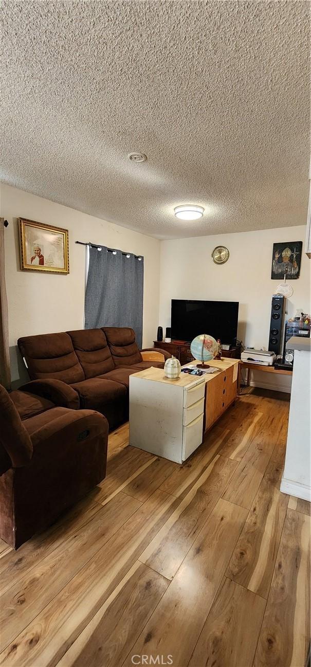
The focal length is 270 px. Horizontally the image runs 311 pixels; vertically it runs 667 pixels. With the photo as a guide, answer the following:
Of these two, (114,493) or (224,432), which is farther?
(224,432)

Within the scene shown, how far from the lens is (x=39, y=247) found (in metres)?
3.01

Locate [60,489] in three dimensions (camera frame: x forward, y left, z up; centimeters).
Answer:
(158, 55, -91)

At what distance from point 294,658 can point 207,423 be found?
1.57 m

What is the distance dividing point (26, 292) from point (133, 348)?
5.28ft

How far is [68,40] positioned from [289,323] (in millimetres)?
3549

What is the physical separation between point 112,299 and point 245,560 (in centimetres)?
328

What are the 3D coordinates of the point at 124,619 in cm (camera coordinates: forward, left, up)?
(117, 13, -122)

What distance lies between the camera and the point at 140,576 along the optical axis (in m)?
1.35

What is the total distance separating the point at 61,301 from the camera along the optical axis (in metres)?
3.36

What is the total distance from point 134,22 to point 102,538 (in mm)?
2400

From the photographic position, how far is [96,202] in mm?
3100

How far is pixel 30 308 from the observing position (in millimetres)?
3004

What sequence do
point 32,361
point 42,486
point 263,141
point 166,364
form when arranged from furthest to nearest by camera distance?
1. point 32,361
2. point 166,364
3. point 263,141
4. point 42,486

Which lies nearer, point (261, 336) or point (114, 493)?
point (114, 493)

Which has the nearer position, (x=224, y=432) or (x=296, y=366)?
(x=296, y=366)

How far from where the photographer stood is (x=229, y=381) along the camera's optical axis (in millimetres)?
3055

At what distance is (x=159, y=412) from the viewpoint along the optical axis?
2.25 m

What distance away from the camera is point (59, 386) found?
93.8 inches

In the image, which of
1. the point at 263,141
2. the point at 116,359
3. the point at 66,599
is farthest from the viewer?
the point at 116,359

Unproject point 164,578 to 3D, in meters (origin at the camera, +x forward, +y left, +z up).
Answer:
(1.34, -0.04, -1.20)

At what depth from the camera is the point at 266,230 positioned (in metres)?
4.03

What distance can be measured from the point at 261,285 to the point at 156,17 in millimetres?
3550
